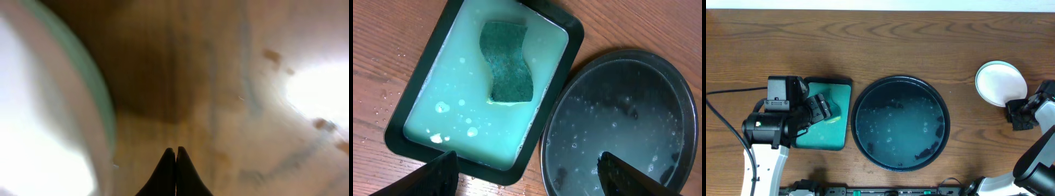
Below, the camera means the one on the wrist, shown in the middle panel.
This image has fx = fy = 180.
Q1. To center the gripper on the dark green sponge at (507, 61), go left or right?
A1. Left

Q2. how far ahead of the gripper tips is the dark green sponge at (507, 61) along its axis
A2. 17.7 centimeters

